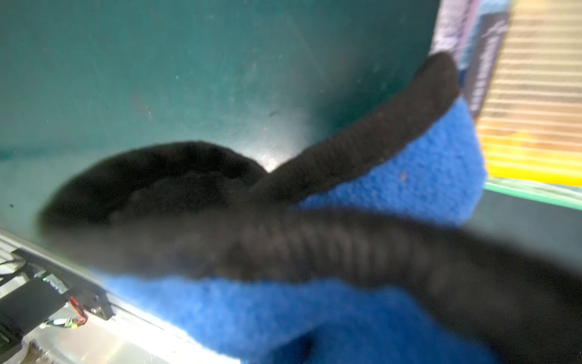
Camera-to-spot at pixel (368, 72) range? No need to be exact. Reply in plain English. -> From the lens, the spot at pixel (368, 72) is about 118 mm away.
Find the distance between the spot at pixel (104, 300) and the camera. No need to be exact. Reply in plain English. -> The camera's distance to the spot at pixel (104, 300) comes out to 336 mm.
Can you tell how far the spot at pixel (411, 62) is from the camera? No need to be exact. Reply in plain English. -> The spot at pixel (411, 62) is at a depth of 111 mm.
